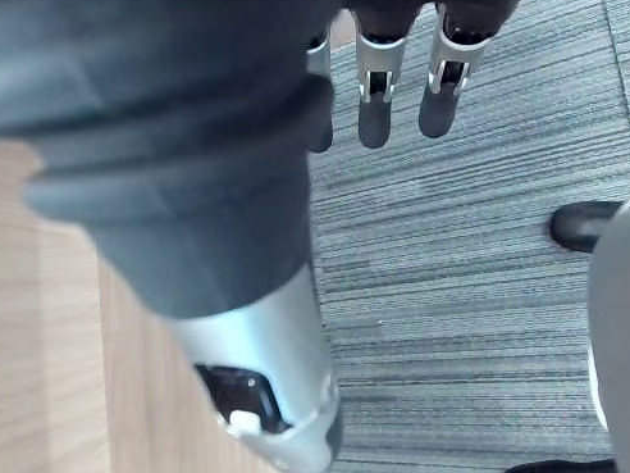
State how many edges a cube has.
A cube has 12 edges.

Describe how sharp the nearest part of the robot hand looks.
Blurry and out of focus.

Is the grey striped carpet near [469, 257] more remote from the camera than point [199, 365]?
Yep.

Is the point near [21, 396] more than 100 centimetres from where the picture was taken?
Nope.

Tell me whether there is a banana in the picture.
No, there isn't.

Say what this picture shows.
A black and silver robot hand is seen close up above a grey striped floor, with a light wood-grain surface on the left.

